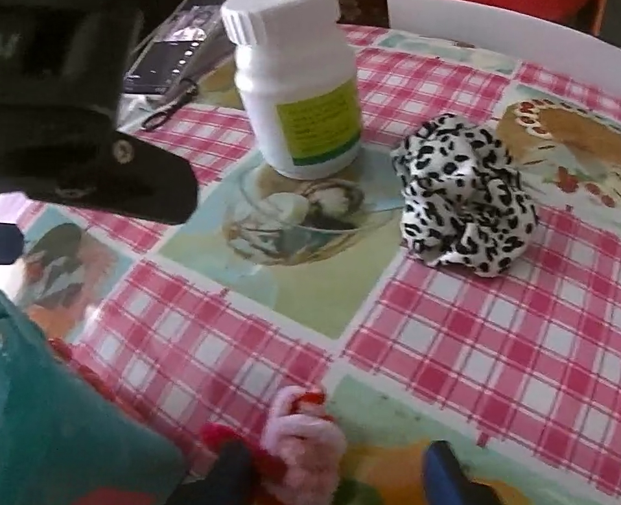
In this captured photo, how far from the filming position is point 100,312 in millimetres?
185

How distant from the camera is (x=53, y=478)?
0.068 meters

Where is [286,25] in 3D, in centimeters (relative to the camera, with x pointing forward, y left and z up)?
(14.4, 1.1, 9.4)

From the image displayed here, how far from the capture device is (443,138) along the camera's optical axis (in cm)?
15.6

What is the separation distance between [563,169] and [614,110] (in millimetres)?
107

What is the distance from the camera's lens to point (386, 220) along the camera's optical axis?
0.187 meters

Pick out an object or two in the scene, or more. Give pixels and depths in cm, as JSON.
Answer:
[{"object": "checked tablecloth", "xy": [521, 340], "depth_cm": 13.5}, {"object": "white pill bottle", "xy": [300, 80], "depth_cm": 16.4}, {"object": "teal box", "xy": [1, 456], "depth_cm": 5.8}, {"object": "black-and-white leopard scrunchie", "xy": [463, 207], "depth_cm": 15.5}]

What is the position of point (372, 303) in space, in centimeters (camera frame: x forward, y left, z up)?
(15.7, -2.5, -2.0)

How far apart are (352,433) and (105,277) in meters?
0.156

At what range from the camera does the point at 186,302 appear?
17.6 cm

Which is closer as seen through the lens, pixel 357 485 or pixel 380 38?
pixel 357 485

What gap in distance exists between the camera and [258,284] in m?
0.175

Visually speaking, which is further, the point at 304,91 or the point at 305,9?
the point at 304,91

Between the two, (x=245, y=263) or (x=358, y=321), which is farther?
(x=245, y=263)

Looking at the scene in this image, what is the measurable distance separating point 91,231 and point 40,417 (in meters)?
0.184

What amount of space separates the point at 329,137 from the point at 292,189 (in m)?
0.038

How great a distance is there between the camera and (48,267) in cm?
21.2

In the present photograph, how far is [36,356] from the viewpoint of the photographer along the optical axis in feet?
0.251
